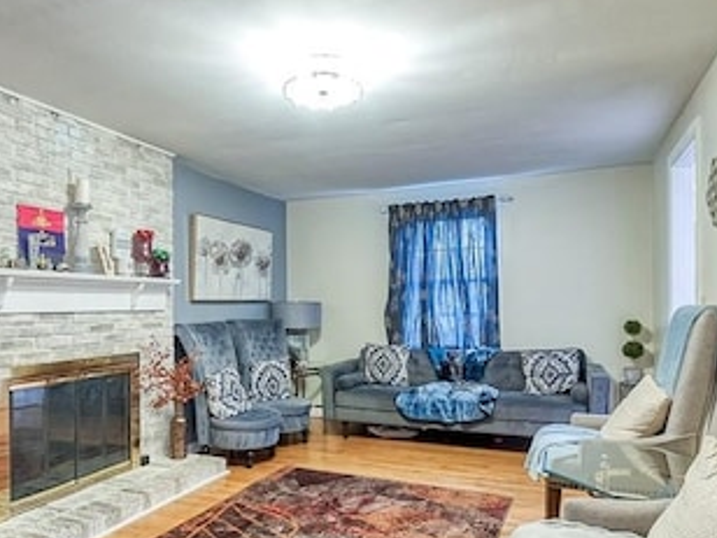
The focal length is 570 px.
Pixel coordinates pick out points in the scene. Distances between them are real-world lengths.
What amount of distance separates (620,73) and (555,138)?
124 cm

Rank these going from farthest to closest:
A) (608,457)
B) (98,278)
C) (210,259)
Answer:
(210,259) → (98,278) → (608,457)

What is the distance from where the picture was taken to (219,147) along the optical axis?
427cm

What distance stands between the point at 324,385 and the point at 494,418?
1544mm

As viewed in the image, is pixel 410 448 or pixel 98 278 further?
pixel 410 448

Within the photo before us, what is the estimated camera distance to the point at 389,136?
161 inches

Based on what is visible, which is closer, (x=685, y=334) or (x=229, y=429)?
(x=685, y=334)

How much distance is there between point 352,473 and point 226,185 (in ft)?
9.64

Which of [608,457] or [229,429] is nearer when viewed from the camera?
[608,457]

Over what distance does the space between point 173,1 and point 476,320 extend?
169 inches

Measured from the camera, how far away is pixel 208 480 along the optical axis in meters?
3.88

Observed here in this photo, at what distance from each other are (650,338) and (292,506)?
358 centimetres

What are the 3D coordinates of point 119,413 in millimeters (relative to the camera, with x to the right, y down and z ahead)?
(-1636, 985, 3751)

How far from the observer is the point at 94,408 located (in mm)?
3552

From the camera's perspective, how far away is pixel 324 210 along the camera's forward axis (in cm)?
642

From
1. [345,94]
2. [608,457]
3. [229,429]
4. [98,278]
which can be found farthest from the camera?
[229,429]

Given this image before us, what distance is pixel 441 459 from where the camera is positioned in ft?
15.0

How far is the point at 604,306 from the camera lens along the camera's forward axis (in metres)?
5.43

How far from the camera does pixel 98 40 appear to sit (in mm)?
2465

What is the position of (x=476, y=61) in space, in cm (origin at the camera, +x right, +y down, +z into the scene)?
(55, -100, 285)

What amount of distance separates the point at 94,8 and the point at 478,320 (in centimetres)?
441

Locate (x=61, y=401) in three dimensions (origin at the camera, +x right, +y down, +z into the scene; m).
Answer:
(-1.81, 0.81, 3.32)

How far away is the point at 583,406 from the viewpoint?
482cm
